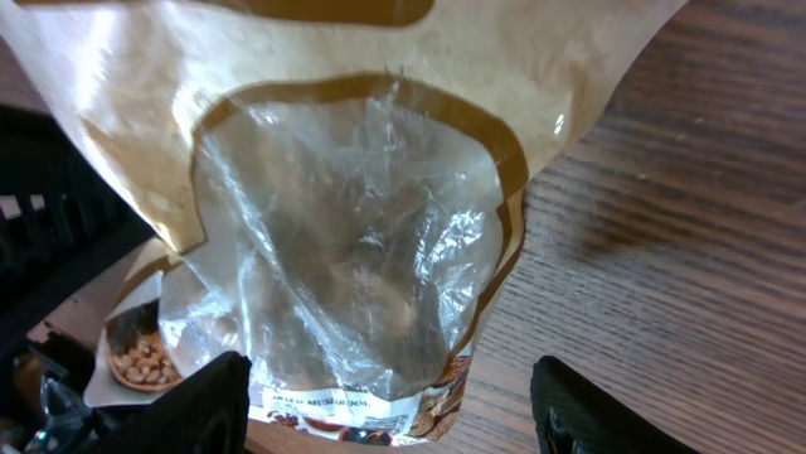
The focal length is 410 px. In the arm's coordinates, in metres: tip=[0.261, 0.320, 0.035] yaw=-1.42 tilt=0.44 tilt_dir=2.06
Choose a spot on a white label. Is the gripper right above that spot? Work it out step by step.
White label: at (354, 409)
Spot straight below the gripper: (414, 346)
Error right in the picture: about -0.015 m
Error up in the picture: about -0.028 m
Picture right, in the arm's axes = (cos(yaw), sin(yaw)) = (cos(-1.42), sin(-1.42)) = (0.150, -0.989)
Picture up, in the arm's axes = (-sin(yaw), cos(yaw)) = (0.989, 0.150)
Move = error right * picture right + error up * picture up = -0.015 * (0.150, -0.989) + (-0.028) * (0.989, 0.150) = (-0.030, 0.011) m
Goal = tip + move = (0.261, 0.320) + (-0.030, 0.011) = (0.231, 0.331) m
Distance to move = sqrt((-0.030)^2 + 0.011^2) = 0.032 m
Lined up (within 0.02 m)? 0.032 >= 0.02, so no
